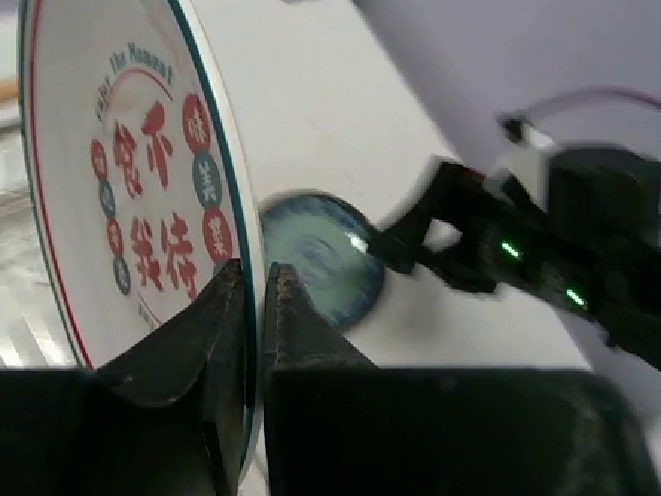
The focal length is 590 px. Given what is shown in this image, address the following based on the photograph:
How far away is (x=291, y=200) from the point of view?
0.610m

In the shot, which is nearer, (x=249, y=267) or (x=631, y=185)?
(x=249, y=267)

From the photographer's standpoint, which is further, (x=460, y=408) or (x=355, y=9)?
(x=355, y=9)

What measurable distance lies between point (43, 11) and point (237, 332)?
0.164m

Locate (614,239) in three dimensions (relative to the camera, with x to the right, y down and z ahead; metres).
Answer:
(0.182, -0.006, 0.390)

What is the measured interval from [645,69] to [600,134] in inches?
3.40

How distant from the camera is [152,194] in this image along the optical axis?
18.9cm

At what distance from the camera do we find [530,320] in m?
0.733

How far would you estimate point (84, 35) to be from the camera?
7.42 inches

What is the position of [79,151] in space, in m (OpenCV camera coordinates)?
(-0.100, -0.038, 0.223)

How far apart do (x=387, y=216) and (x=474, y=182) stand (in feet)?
0.716

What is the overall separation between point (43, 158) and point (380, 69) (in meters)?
0.602

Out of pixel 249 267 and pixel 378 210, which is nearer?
pixel 249 267

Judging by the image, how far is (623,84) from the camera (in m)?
0.647

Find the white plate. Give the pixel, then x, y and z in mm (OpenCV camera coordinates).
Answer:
(137, 204), at (-68, -15, 200)

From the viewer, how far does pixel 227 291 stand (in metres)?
0.117

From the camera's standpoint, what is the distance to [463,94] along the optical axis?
2.594 ft

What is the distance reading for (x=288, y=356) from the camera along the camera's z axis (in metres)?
0.085
